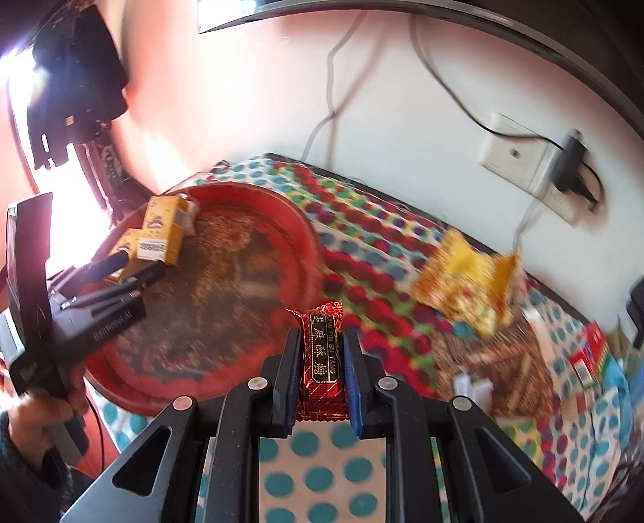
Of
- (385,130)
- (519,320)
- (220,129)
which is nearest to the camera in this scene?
(519,320)

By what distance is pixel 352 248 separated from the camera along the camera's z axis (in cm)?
31.5

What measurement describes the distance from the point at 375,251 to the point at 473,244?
176 mm

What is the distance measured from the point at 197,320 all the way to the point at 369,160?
0.361 meters

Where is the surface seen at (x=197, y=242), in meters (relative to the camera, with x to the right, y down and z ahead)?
(-0.170, -0.043, 0.311)

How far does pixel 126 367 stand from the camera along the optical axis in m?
0.191

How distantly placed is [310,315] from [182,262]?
9.66 inches

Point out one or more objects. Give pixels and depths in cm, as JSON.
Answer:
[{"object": "red tray", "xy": [310, 246], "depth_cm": 26.6}, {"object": "gold snack packet", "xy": [467, 290], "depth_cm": 24.0}, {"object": "polka-dot table", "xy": [322, 475], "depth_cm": 15.3}, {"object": "red candy bar", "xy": [324, 354], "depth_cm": 10.5}]

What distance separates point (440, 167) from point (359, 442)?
372 millimetres

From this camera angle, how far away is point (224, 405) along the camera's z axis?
6.5 cm

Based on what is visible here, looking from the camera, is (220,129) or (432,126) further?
(220,129)

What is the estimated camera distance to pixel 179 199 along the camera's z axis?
0.879ft

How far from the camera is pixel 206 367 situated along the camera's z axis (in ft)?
0.678

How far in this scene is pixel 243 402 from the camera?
67 millimetres

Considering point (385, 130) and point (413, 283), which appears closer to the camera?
point (413, 283)

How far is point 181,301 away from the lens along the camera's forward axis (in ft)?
0.823

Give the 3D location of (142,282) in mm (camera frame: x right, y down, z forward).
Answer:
(-152, 8, 172)

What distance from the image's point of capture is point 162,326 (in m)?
0.228
